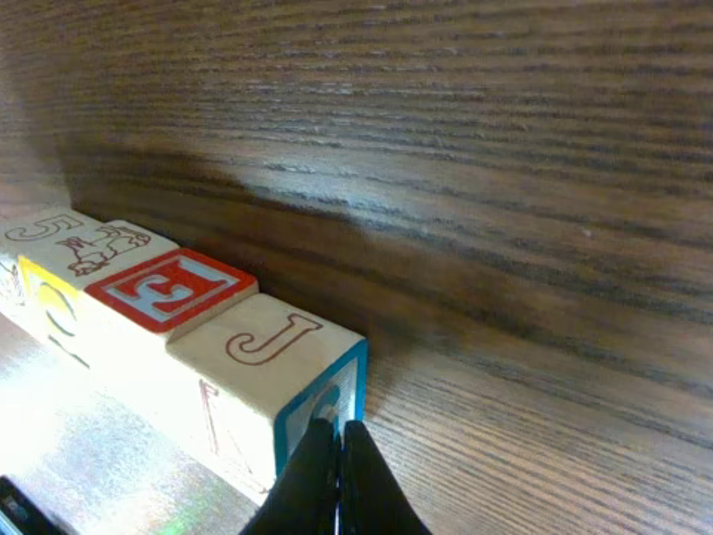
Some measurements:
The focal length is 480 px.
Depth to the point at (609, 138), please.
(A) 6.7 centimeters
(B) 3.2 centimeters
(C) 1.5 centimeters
A
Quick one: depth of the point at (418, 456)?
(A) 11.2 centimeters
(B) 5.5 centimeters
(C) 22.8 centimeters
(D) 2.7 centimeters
A
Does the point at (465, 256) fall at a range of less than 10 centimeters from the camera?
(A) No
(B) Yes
B
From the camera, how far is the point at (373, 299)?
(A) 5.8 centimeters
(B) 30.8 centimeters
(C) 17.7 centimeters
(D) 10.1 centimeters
D
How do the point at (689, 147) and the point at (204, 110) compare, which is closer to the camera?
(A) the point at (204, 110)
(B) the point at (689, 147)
B
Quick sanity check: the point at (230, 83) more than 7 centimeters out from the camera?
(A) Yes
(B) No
A
